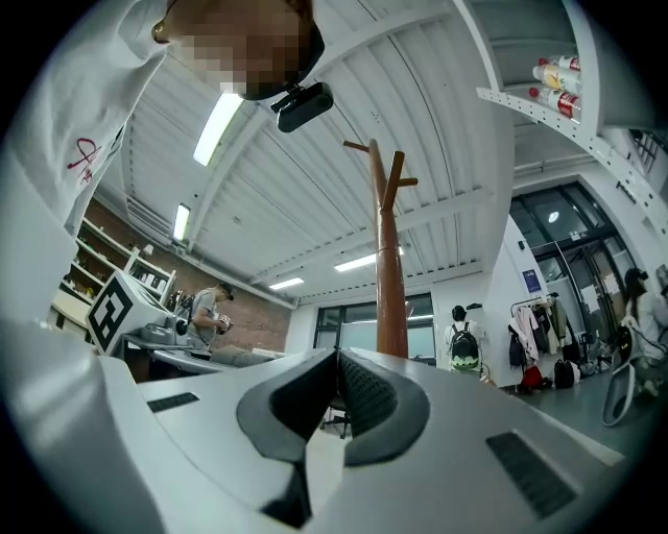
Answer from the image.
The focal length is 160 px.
Pixel (454,358) vs pixel (205,204), which is nearer the lens? pixel (454,358)
Give the depth of pixel (200,208) relative to the camera. [centimetres] 195 centimetres
From where this photo was taken, how far away is pixel (436,259)? [centimetres] 288 centimetres
camera to pixel (379,167) distance pls
[centimetres] 32 centimetres
Please compare pixel (368,189) and pixel (419,243) and say which is nearer to the camera. pixel (368,189)
